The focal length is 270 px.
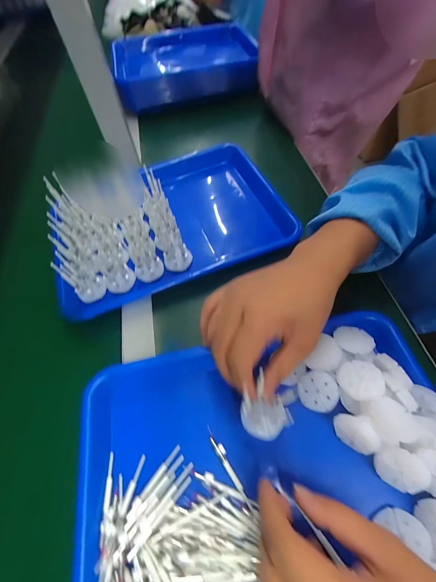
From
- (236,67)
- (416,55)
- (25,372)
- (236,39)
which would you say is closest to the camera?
(416,55)

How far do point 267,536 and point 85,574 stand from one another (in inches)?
5.80

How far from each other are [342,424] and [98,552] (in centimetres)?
22.7

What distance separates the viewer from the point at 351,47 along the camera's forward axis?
393 millimetres

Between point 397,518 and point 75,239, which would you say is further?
point 75,239

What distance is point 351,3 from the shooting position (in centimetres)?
33.2

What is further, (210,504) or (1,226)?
(1,226)

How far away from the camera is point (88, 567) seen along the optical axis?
209mm

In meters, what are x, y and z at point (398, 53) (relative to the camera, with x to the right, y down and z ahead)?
(0.258, -0.340, 0.389)

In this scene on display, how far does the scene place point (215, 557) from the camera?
0.703ft

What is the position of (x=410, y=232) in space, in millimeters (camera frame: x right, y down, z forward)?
(203, -62, 287)

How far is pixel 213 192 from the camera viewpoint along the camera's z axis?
49.4 centimetres

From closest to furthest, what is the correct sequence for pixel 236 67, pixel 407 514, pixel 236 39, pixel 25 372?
pixel 407 514 → pixel 236 67 → pixel 236 39 → pixel 25 372

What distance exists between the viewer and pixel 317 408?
0.875 feet

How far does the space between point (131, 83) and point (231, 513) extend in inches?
27.70

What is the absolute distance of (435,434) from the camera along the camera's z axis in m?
0.22

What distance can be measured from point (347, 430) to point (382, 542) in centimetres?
8.0

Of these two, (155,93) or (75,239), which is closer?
(75,239)

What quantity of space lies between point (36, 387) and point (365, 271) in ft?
2.71

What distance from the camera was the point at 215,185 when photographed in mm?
486

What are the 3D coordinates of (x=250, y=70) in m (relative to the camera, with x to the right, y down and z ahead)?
(0.068, -0.465, 0.574)

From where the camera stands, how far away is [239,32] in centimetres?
63.3

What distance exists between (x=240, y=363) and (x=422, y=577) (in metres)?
0.16
